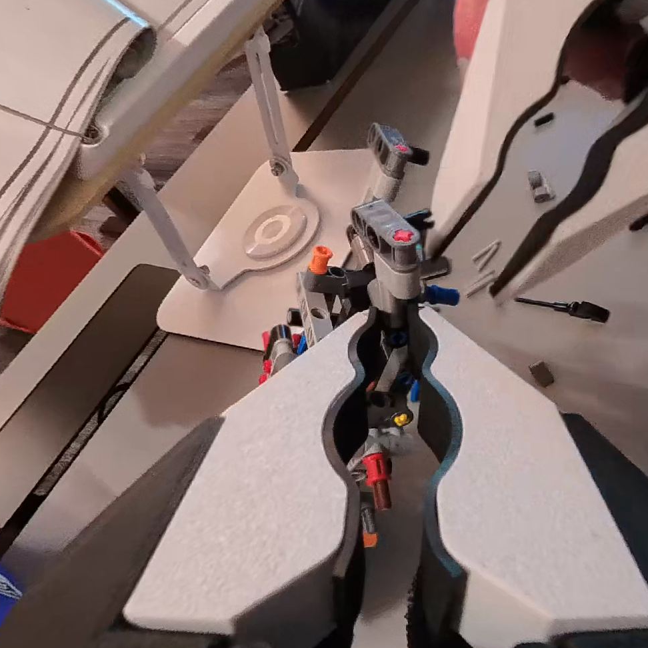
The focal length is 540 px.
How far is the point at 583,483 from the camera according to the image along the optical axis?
0.244ft

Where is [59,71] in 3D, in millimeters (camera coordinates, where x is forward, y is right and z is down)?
(305, -129, -124)

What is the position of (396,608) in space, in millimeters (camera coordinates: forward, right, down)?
(258, 38, 146)

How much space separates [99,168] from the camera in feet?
1.06

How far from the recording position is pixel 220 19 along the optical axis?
0.36 m

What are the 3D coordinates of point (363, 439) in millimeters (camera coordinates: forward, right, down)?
(107, 9, 24)

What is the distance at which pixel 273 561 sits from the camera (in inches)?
2.71

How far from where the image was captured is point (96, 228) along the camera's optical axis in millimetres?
2515

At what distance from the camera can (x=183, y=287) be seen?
1.685 ft

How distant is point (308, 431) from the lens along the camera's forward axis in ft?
0.30

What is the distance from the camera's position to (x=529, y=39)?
0.419 ft

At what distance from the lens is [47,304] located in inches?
84.00
